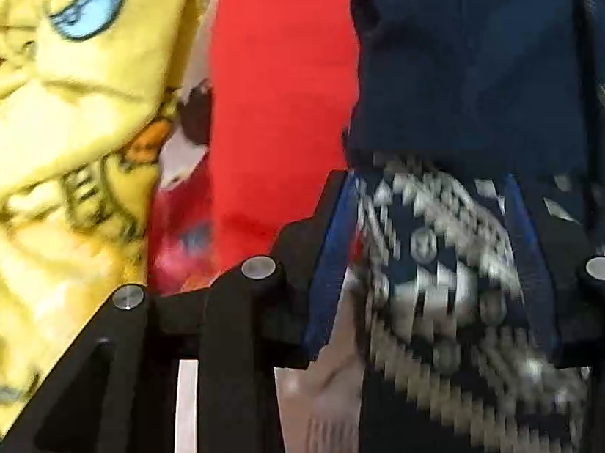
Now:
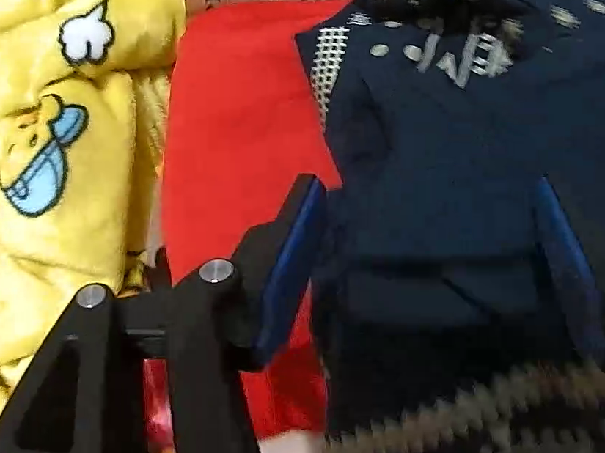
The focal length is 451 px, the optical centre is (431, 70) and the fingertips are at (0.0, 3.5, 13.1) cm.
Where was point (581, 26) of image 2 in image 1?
out of view
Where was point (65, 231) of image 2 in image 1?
[111, 56]
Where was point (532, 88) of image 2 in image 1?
out of view
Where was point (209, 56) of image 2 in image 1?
out of view
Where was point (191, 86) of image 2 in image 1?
out of view
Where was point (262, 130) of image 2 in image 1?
out of view
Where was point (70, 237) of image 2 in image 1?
[114, 62]
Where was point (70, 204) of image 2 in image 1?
[122, 30]
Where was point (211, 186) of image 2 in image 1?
[259, 30]
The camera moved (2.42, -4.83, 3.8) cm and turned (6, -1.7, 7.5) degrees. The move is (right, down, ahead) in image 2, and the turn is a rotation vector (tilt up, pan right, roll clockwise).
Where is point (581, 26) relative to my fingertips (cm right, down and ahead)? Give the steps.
In image 1: out of view, so can't triangulate
Estimated depth ≈ 18.0 cm
Right of the camera ≈ 6.2 cm
Down from the camera ≈ -1.8 cm
Offset = (right, down, depth) − fingertips = (6.2, -1.8, 18.0) − (0.0, 3.5, 13.1) = (6.2, -5.3, 4.9) cm
Would closing now pinch that exact spot? no
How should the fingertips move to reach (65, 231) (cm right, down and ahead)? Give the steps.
In image 1: (111, 56)
Lens distortion: too large to triangulate
Estimated depth ≈ 16.3 cm
Right of the camera ≈ -18.8 cm
Down from the camera ≈ 8.3 cm
Offset = (right, down, depth) − fingertips = (-18.8, 8.3, 16.3) − (0.0, 3.5, 13.1) = (-18.8, 4.8, 3.2) cm
Would closing now pinch that exact spot? no
